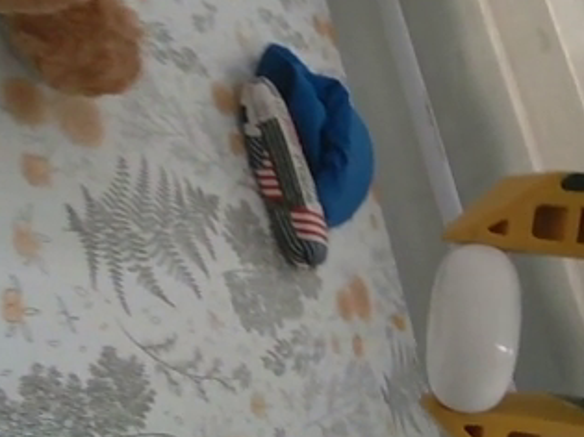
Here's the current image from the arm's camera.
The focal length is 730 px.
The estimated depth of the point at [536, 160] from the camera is 86.8 cm.
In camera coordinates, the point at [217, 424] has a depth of 45.3 cm.
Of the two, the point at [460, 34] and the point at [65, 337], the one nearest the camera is the point at [65, 337].
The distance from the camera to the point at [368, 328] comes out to 70.3 cm.
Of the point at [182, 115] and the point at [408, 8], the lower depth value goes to the point at [182, 115].
